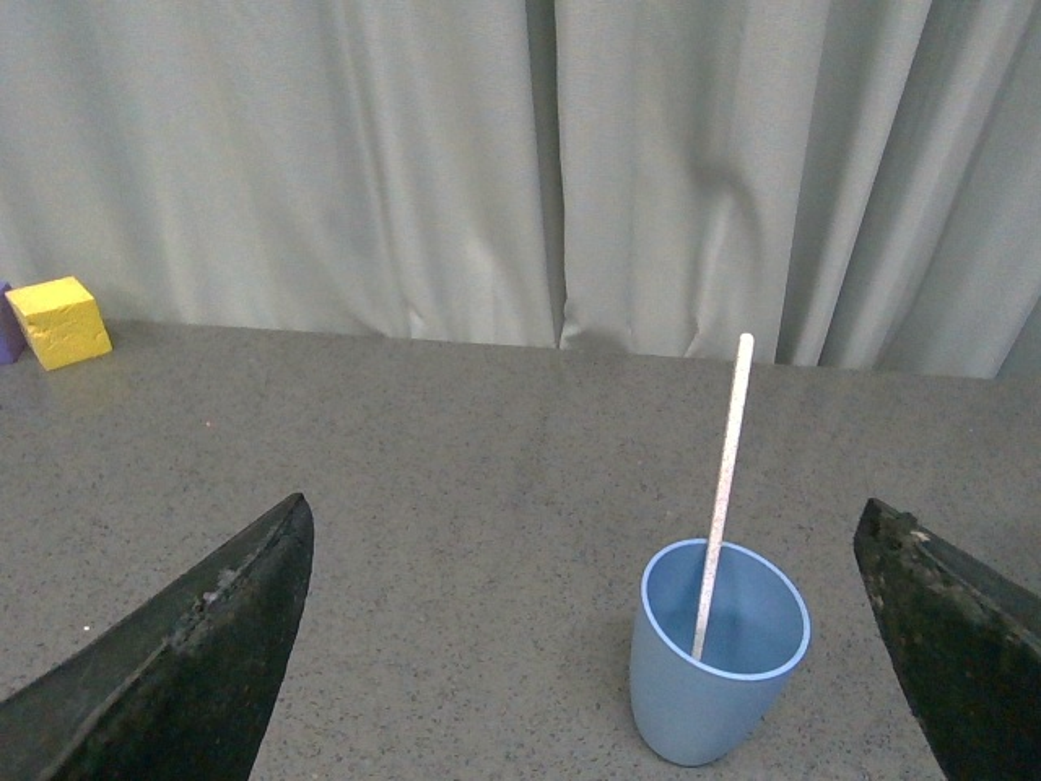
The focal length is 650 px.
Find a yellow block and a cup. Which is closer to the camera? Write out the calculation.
Yellow block: pixel (60, 319), depth ≈ 60.4 cm
Cup: pixel (716, 674), depth ≈ 27.5 cm
Comparison: 27.5 < 60.4
Closer: cup
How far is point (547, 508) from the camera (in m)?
0.497
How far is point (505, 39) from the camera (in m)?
0.537
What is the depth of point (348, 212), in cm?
63.1
